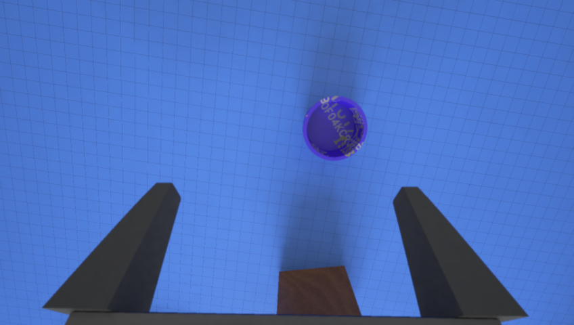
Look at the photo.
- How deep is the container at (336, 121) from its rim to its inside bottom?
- 16 millimeters
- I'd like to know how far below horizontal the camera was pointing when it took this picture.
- 76°
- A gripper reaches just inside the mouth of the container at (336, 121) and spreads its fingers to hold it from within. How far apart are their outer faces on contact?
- 33 millimeters
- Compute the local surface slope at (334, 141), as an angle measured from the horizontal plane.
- 0°
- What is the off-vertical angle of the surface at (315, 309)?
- 0°
